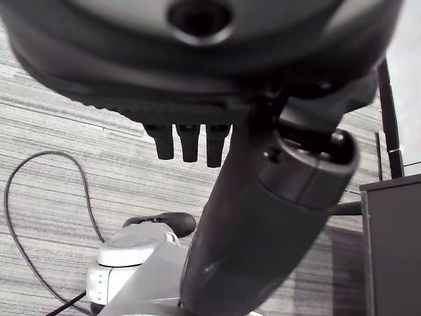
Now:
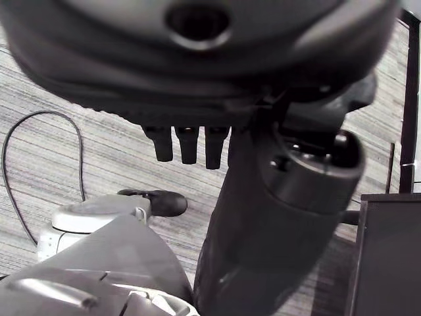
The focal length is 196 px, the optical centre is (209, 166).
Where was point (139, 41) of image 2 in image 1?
on the gripper
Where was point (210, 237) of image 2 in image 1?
on the gripper
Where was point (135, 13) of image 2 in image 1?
on the gripper
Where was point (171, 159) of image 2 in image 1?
on the gripper
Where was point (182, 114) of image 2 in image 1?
on the gripper
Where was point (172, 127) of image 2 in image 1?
on the gripper
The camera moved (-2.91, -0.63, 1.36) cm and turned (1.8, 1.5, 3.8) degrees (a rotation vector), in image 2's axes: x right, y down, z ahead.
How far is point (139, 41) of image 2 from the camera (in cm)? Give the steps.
Same point in image 1: it moves with the camera, so can't triangulate
Depth ≈ 4.1 cm
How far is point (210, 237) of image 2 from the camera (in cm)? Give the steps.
Same point in image 1: it moves with the camera, so can't triangulate
Depth ≈ 10.5 cm
